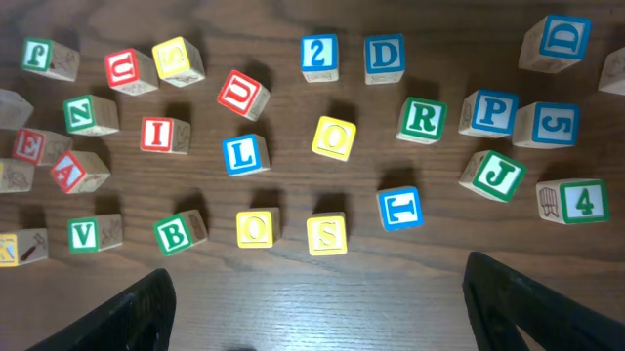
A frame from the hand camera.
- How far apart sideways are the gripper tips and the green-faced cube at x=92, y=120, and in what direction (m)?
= left 0.197
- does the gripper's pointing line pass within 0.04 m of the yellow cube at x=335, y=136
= Yes
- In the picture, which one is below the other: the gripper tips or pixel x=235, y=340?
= Pixel x=235, y=340
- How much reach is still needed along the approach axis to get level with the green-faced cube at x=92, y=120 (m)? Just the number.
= 0.204
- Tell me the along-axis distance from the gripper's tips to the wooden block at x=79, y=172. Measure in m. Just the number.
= 0.186
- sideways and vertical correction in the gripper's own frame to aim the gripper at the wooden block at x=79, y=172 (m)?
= left 0.209, down 0.045
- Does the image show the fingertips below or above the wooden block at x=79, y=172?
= Below
